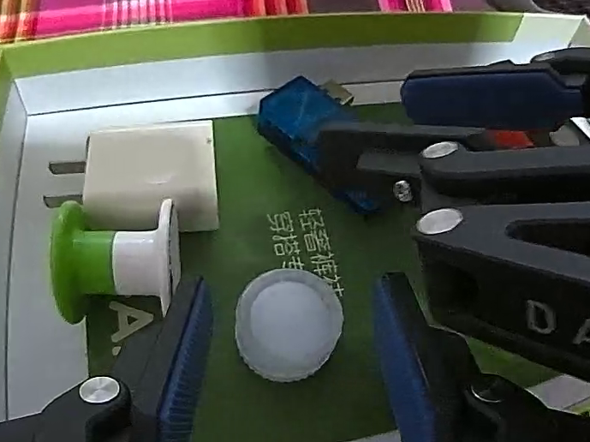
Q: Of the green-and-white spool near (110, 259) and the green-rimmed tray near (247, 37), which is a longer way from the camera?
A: green-rimmed tray
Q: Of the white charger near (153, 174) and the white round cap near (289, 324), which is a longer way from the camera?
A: white charger
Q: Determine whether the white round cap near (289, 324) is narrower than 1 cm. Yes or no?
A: No.
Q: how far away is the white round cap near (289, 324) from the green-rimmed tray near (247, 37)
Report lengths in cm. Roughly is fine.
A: 10
